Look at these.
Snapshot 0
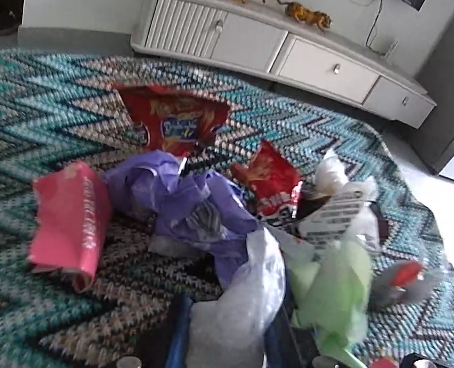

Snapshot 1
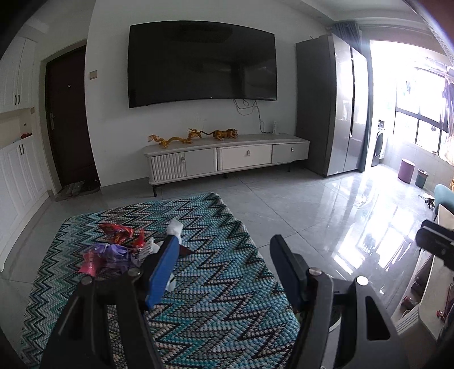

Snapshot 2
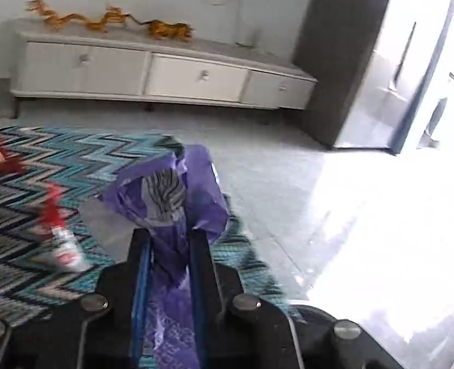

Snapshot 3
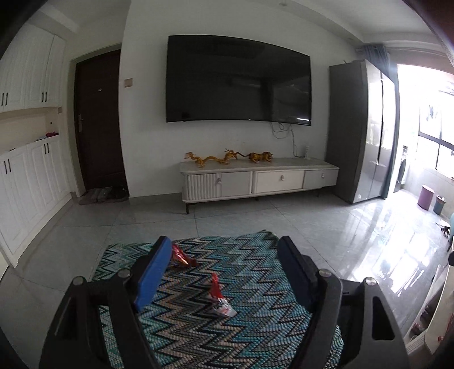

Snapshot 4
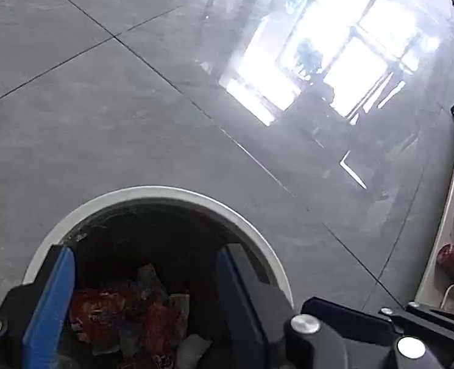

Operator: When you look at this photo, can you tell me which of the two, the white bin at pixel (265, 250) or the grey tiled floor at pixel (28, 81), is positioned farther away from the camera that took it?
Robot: the grey tiled floor
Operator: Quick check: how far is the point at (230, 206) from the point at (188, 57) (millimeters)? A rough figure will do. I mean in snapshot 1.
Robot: 1435 mm
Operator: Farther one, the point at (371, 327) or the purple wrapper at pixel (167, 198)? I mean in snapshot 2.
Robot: the point at (371, 327)
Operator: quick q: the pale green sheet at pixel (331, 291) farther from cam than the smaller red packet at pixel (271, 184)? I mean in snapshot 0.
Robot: nope
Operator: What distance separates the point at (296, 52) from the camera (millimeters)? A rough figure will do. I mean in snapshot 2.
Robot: 2281 mm
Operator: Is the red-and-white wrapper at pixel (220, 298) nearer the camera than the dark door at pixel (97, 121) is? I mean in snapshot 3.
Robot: yep
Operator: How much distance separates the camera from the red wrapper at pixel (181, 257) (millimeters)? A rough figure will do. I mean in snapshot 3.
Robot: 416 mm
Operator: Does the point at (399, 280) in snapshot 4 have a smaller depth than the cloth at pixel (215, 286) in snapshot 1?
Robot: nope
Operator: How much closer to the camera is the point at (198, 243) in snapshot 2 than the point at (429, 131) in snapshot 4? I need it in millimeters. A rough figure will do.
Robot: 1003 mm
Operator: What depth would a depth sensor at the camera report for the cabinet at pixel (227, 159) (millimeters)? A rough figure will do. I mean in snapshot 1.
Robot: 1632 mm
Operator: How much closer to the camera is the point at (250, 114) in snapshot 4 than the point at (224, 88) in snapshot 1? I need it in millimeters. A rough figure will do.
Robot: 702 mm
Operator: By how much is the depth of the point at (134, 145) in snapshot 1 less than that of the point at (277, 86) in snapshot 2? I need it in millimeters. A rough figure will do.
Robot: 501 mm
